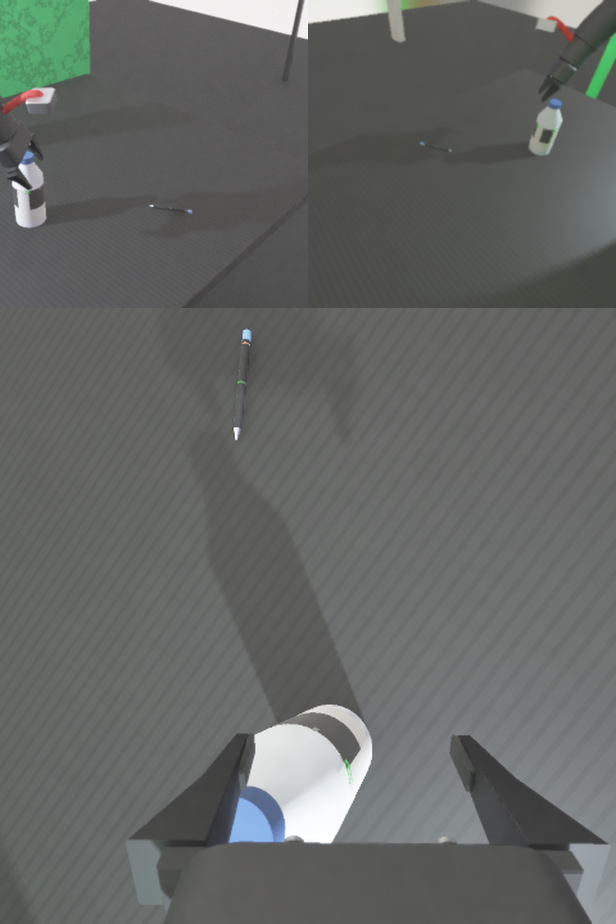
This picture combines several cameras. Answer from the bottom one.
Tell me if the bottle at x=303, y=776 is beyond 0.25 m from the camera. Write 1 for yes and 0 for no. 0
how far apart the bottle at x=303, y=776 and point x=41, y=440 0.421 m
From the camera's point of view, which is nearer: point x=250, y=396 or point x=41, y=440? point x=250, y=396
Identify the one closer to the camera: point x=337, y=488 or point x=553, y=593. point x=553, y=593
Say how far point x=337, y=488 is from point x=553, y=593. 0.172 m
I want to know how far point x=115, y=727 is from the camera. 0.344 m
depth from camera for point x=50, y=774 0.357 m
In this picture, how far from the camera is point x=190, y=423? 0.355 m
